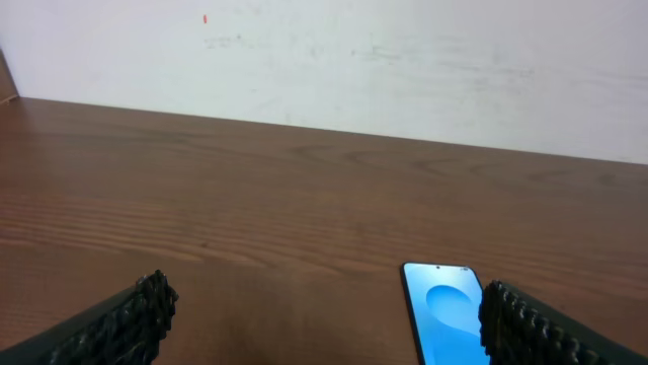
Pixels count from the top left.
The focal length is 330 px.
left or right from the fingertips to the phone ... right
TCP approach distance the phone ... 17 centimeters
